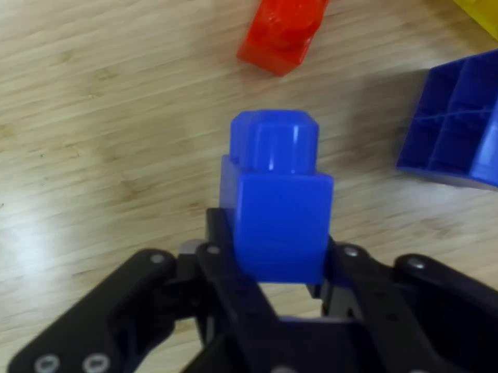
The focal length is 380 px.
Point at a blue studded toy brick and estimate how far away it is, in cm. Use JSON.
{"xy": [282, 219], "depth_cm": 13.1}
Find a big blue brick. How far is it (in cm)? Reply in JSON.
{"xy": [475, 118], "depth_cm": 18.4}
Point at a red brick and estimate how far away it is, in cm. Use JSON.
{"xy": [282, 33], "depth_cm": 17.6}
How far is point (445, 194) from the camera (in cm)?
23.7
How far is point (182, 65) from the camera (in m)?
0.23
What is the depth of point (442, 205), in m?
0.24
